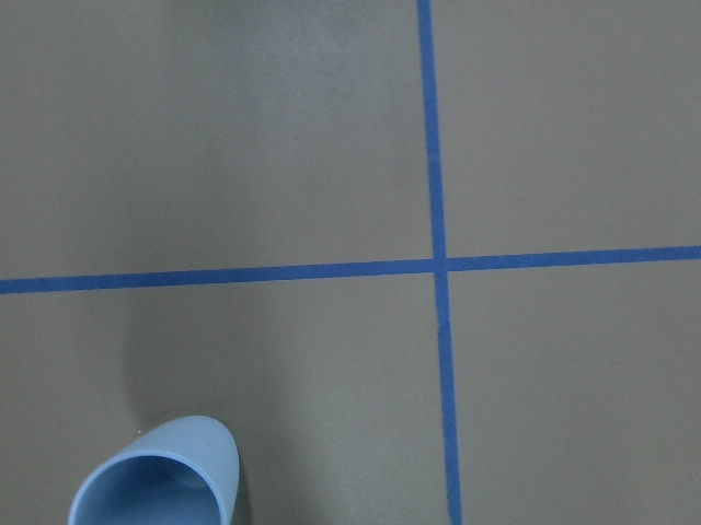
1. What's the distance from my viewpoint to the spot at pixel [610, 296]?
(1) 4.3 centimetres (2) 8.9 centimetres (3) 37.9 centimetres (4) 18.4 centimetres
3
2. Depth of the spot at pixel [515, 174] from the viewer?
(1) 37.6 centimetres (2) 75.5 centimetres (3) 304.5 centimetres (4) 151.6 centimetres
1
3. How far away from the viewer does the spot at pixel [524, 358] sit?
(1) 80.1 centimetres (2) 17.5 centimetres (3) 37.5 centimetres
3
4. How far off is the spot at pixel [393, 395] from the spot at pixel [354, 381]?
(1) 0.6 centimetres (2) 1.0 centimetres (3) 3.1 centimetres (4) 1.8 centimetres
3
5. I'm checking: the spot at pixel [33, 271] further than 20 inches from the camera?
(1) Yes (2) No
2
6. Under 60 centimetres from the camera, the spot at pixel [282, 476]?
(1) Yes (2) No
1
